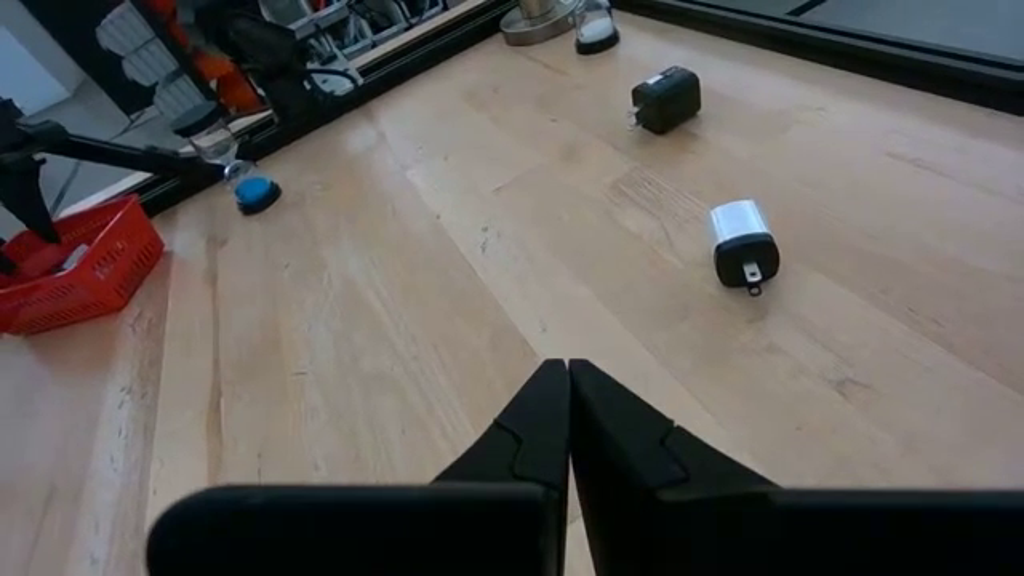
shallower of the white plug near (744,245) and the black plug near (668,100) = the white plug
width (the white plug near (744,245)) = 2.8 centimeters
the black plug near (668,100) ↔ the white plug near (744,245) distance = 16.3 centimeters
